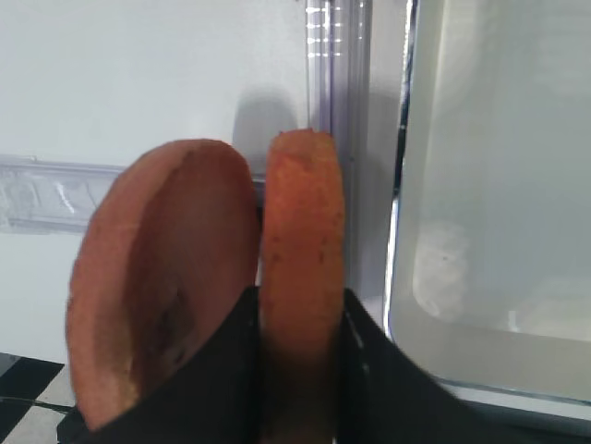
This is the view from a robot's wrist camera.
Can you tell how far the surface at (356, 288) is from the camera? Roughly is fine.

around 20 centimetres

Does the camera see the surface at (248, 423) at a greater distance than the surface at (283, 123)? (yes/no)

no

closer to camera: the surface at (62, 127) or the surface at (194, 310)?

the surface at (194, 310)

